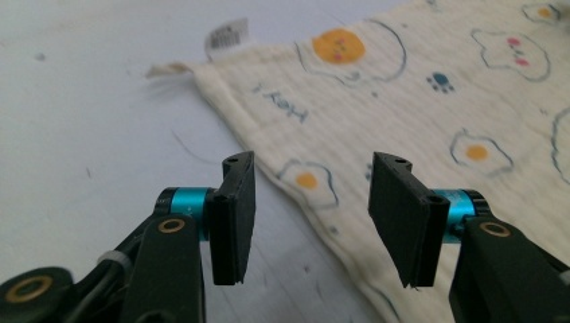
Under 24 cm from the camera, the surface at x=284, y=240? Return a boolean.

True

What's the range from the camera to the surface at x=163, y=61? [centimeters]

The camera is 18.5 cm from the surface at x=163, y=61.

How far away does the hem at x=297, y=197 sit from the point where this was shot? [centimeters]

Somewhere near 13.6 cm.

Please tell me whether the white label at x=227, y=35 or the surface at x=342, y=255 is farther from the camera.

The white label at x=227, y=35 is the more distant one.

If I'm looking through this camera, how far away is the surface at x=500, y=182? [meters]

It's 0.145 m away.

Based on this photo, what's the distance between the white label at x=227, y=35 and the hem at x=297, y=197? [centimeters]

Estimated: 13.2 cm.

